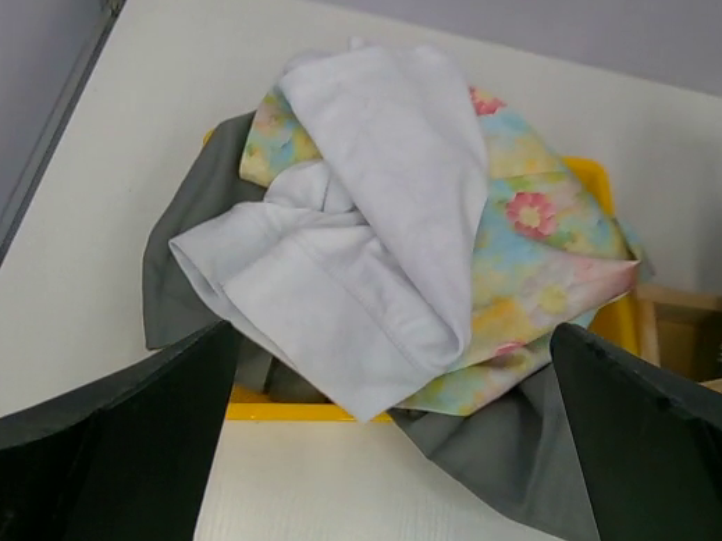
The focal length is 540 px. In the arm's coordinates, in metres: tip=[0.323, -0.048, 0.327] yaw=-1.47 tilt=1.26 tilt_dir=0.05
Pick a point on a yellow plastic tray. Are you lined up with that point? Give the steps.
Yellow plastic tray: at (278, 409)
Where the gripper would land if lowered straight down: (337, 434)
Error right in the image: about -0.046 m
Error up in the image: about 0.011 m
Image right, in the arm's axes = (cos(yaw), sin(yaw)) = (cos(-1.47), sin(-1.47)) = (0.101, -0.995)
Image up, in the arm's axes = (-sin(yaw), cos(yaw)) = (0.995, 0.101)
Move = error right * image right + error up * image up = -0.046 * (0.101, -0.995) + 0.011 * (0.995, 0.101) = (0.006, 0.047) m
Goal = tip + move = (0.323, -0.048) + (0.006, 0.047) = (0.329, -0.001) m
Distance to move = sqrt(0.006^2 + 0.047^2) = 0.047 m
Lined up (within 0.02 m)? 0.047 >= 0.02, so no
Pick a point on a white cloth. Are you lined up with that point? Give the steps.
White cloth: at (362, 231)
Where the gripper would land if lowered straight down: (337, 434)
Error right in the image: about 0.005 m
Error up in the image: about 0.136 m
Image right, in the arm's axes = (cos(yaw), sin(yaw)) = (cos(-1.47), sin(-1.47)) = (0.101, -0.995)
Image up, in the arm's axes = (-sin(yaw), cos(yaw)) = (0.995, 0.101)
Move = error right * image right + error up * image up = 0.005 * (0.101, -0.995) + 0.136 * (0.995, 0.101) = (0.136, 0.009) m
Goal = tip + move = (0.323, -0.048) + (0.136, 0.009) = (0.459, -0.039) m
Distance to move = sqrt(0.136^2 + 0.009^2) = 0.136 m
Lined up (within 0.02 m)? 0.136 >= 0.02, so no
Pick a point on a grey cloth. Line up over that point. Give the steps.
Grey cloth: at (515, 440)
Where the gripper would land if lowered straight down: (337, 434)
Error right in the image: about 0.123 m
Error up in the image: about -0.007 m
Image right, in the arm's axes = (cos(yaw), sin(yaw)) = (cos(-1.47), sin(-1.47)) = (0.101, -0.995)
Image up, in the arm's axes = (-sin(yaw), cos(yaw)) = (0.995, 0.101)
Move = error right * image right + error up * image up = 0.123 * (0.101, -0.995) + (-0.007) * (0.995, 0.101) = (0.005, -0.123) m
Goal = tip + move = (0.323, -0.048) + (0.005, -0.123) = (0.328, -0.171) m
Distance to move = sqrt(0.005^2 + (-0.123)^2) = 0.123 m
Lined up already (within 0.02 m)? 0.123 >= 0.02, so no
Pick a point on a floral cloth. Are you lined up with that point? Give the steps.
Floral cloth: at (543, 245)
Where the gripper would land if lowered straight down: (337, 434)
Error right in the image: about 0.143 m
Error up in the image: about 0.133 m
Image right, in the arm's axes = (cos(yaw), sin(yaw)) = (cos(-1.47), sin(-1.47)) = (0.101, -0.995)
Image up, in the arm's axes = (-sin(yaw), cos(yaw)) = (0.995, 0.101)
Move = error right * image right + error up * image up = 0.143 * (0.101, -0.995) + 0.133 * (0.995, 0.101) = (0.147, -0.129) m
Goal = tip + move = (0.323, -0.048) + (0.147, -0.129) = (0.470, -0.177) m
Distance to move = sqrt(0.147^2 + (-0.129)^2) = 0.196 m
Lined up (within 0.02 m)? 0.196 >= 0.02, so no
